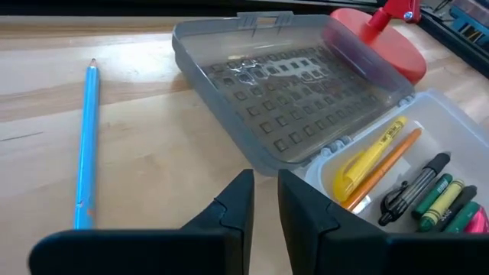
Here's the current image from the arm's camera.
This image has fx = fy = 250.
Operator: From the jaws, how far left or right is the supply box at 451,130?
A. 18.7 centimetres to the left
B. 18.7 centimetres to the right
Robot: B
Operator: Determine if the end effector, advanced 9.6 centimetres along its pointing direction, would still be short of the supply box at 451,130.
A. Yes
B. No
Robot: A
